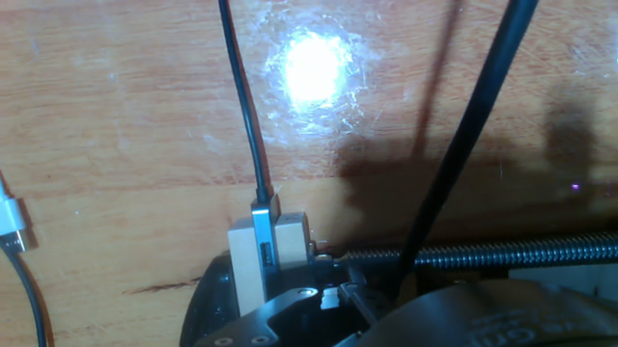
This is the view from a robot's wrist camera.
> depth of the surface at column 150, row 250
248 mm
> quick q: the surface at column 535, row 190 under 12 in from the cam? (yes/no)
yes
